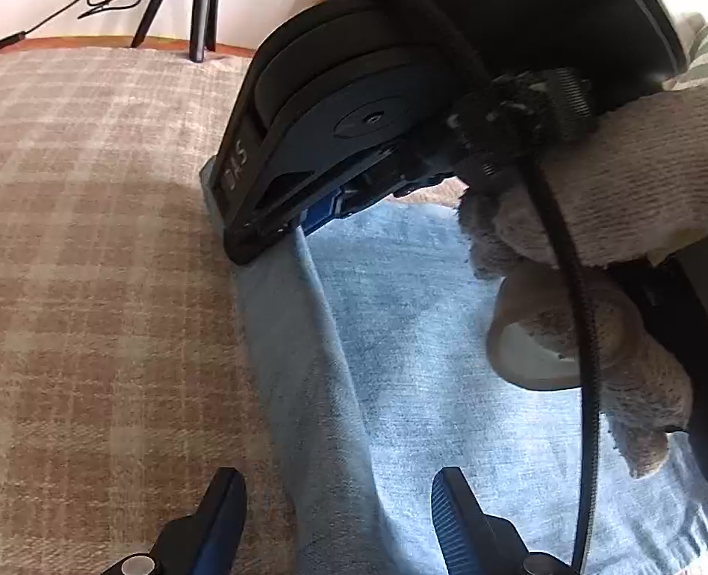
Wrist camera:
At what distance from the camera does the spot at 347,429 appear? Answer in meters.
Around 0.127 m

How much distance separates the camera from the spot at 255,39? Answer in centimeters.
Around 55.0 cm

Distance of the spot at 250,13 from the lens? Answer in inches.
Around 20.5 in

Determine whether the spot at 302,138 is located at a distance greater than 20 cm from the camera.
No

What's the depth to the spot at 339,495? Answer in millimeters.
Around 115 mm

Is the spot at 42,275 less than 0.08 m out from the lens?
No

